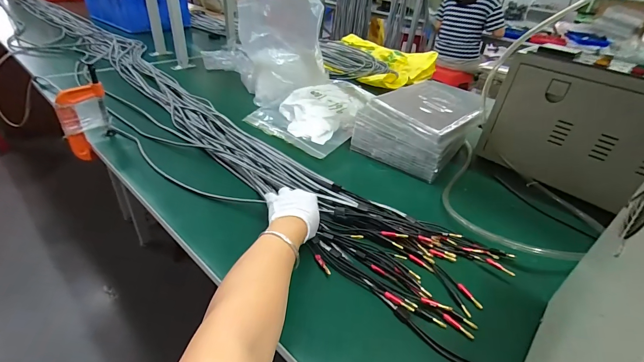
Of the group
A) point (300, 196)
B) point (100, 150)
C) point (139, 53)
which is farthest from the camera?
point (139, 53)

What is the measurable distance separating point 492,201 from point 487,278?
12.05 inches

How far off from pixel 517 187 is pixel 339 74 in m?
0.793

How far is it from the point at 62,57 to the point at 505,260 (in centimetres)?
153.8

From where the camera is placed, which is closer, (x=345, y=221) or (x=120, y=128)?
(x=345, y=221)

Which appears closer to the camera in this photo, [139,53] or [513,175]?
[513,175]

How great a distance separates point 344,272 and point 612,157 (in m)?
0.608

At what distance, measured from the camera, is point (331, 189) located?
660 millimetres

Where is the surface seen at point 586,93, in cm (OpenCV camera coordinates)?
(53.1, -17.5, 64.8)

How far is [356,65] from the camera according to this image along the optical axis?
1330 millimetres

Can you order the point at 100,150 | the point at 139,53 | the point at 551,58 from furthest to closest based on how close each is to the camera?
1. the point at 139,53
2. the point at 100,150
3. the point at 551,58

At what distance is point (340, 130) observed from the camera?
0.844 m

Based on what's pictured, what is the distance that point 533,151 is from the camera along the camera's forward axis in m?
0.738

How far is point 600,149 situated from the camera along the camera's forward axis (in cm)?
66.4

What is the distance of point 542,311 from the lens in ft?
1.502

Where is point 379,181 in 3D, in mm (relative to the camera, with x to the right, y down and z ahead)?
(133, 2, 749)

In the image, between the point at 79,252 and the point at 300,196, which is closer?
the point at 300,196

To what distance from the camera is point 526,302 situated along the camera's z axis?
0.471m

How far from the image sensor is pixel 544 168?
725mm

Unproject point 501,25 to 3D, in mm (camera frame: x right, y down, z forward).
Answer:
(1324, -1152, 2387)

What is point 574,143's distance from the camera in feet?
2.241

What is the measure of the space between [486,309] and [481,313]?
12mm

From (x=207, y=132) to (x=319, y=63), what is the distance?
0.430m
